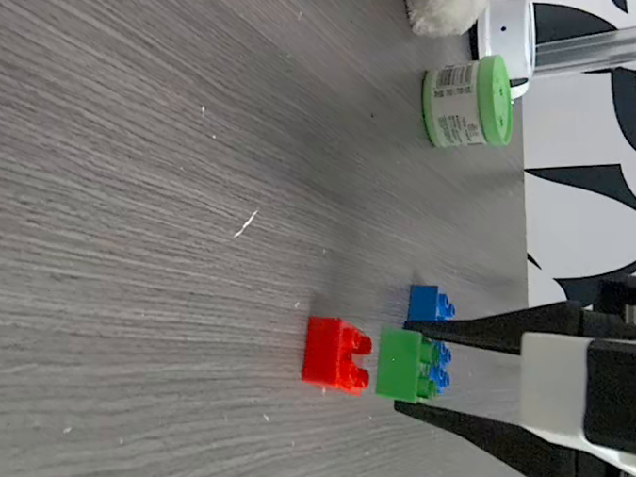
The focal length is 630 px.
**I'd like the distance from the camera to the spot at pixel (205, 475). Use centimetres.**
It's roughly 26.4 cm from the lens.

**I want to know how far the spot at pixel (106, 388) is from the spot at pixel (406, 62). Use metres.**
Around 0.377 m.

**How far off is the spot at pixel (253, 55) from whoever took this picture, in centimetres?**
That's 30.7 cm.

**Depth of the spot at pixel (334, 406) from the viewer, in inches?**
Somewhere near 14.8 in.

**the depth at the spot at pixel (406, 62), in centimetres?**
It's about 51.5 cm away.

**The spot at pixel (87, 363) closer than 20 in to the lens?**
Yes.

